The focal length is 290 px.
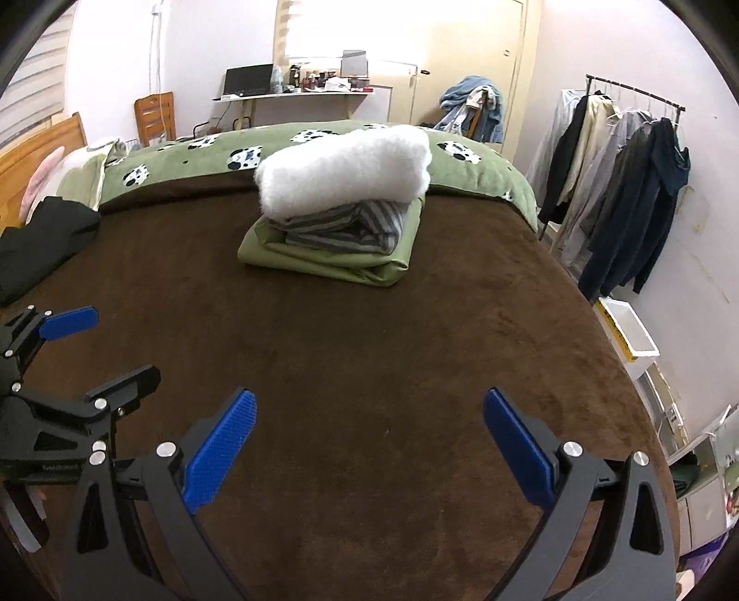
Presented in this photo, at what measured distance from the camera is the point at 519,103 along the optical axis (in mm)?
1559

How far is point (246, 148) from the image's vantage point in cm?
59.8

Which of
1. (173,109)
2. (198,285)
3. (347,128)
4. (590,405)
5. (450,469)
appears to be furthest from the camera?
(173,109)

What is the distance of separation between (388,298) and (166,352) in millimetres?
309

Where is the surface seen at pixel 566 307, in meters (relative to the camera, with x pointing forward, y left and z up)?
(0.419, -0.349, 0.000)

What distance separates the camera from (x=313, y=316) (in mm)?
360

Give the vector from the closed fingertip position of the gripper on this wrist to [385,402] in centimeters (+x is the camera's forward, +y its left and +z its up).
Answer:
(15.2, -1.6, -6.1)

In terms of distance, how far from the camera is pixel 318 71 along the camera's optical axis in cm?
139.5

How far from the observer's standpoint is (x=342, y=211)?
385 mm

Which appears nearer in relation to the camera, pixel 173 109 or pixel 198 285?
pixel 198 285

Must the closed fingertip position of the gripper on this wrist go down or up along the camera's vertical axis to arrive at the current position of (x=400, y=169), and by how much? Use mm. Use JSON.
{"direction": "up", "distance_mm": 217}

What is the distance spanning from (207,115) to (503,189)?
2132mm

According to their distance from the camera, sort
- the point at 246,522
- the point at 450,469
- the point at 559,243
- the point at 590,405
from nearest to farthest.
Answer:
1. the point at 246,522
2. the point at 450,469
3. the point at 590,405
4. the point at 559,243

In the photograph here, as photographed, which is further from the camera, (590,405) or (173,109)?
(173,109)

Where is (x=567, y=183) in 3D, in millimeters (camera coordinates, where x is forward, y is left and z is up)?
(899, -834, 519)

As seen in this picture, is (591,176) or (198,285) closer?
(198,285)

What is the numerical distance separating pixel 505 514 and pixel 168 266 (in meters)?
0.598

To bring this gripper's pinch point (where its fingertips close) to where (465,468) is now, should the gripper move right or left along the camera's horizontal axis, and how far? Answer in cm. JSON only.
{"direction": "right", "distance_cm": 9.1}

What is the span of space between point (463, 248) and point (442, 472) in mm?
413

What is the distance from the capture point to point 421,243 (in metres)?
0.518

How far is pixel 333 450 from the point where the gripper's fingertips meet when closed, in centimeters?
14.8

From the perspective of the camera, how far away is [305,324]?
0.348 metres

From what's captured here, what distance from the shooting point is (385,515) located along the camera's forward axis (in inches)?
7.75

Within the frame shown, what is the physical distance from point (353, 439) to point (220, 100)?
1.964 meters

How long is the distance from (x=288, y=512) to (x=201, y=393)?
0.155 m

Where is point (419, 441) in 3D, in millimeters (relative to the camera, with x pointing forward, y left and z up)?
(251, -49, -130)

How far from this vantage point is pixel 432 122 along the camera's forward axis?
68.55 inches
